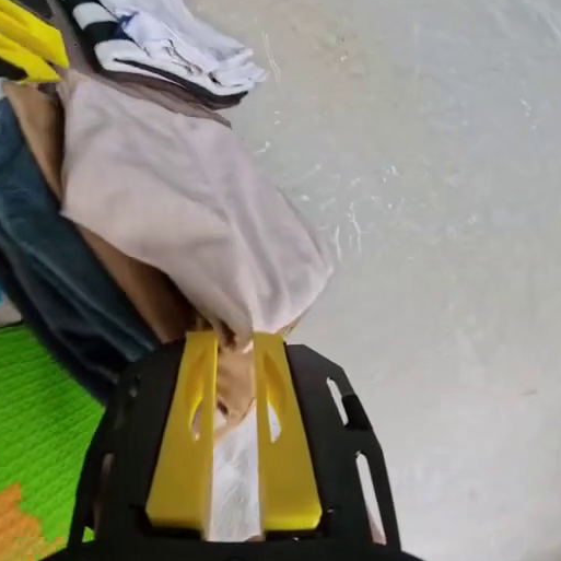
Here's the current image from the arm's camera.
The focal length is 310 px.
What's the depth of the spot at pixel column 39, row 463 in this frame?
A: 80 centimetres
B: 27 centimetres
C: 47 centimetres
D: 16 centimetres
D
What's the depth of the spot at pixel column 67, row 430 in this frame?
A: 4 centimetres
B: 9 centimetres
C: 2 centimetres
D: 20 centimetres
D
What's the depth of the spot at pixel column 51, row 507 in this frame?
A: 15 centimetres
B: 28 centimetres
A
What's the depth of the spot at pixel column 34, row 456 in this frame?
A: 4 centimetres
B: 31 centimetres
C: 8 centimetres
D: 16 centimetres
D
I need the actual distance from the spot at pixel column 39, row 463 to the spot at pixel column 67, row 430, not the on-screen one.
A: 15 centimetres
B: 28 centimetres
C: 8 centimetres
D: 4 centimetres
D
